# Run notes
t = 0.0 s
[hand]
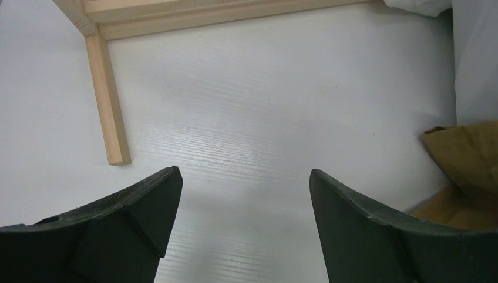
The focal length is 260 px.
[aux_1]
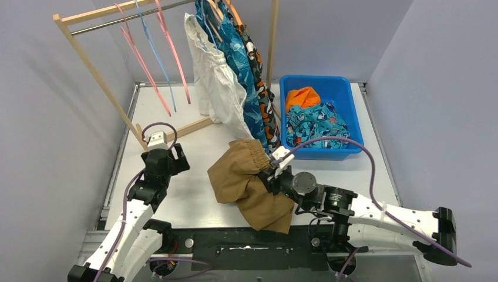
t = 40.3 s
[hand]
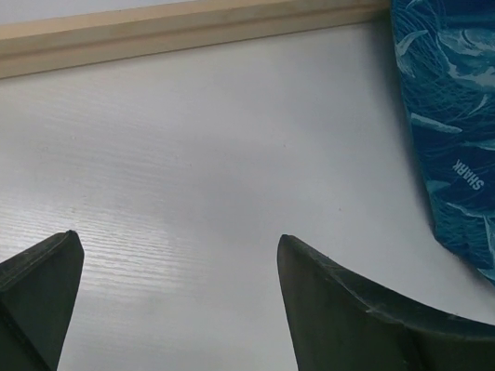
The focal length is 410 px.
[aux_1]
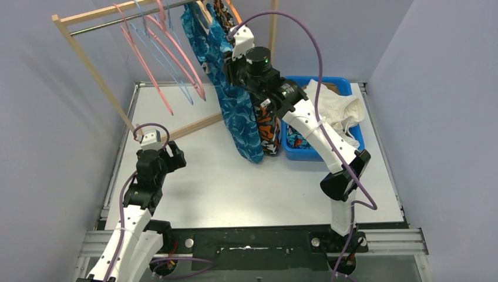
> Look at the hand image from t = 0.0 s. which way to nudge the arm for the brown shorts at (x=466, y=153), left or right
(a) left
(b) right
(b) right
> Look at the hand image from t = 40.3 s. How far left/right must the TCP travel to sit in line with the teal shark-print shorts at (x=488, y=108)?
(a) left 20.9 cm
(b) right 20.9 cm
(b) right 20.9 cm
